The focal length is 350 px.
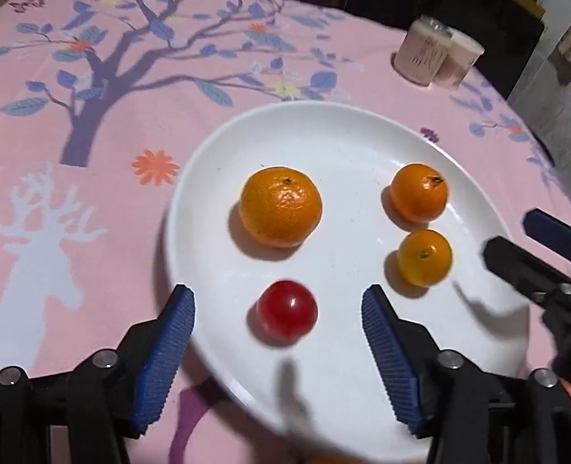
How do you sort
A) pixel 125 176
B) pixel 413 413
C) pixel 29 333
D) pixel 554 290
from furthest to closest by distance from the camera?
pixel 125 176, pixel 29 333, pixel 554 290, pixel 413 413

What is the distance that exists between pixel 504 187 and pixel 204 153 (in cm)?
34.6

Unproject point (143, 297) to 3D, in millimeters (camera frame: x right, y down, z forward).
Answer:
(-77, 37, 175)

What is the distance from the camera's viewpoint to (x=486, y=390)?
6.4cm

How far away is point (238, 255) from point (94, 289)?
0.282 ft

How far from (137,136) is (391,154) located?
20.9cm

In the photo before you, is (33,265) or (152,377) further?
(33,265)

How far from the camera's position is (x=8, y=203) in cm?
17.0

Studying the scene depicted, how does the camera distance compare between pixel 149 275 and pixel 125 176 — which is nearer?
pixel 149 275

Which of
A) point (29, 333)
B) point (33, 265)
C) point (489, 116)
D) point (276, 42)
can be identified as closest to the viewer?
point (29, 333)

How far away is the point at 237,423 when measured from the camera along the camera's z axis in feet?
0.503

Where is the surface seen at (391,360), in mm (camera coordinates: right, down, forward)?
(30, 37, 90)

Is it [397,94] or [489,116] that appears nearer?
[397,94]

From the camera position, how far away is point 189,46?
333mm

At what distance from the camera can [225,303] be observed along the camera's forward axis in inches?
6.99

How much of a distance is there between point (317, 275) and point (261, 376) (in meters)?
0.074

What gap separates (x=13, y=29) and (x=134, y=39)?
0.184 m

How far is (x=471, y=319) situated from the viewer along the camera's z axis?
0.723 ft

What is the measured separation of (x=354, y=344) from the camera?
0.189 meters

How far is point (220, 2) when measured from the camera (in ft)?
1.360

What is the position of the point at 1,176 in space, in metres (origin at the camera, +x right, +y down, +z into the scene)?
(-0.196, -0.035, 0.176)

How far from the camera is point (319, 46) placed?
40.9 centimetres

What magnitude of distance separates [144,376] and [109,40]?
361mm
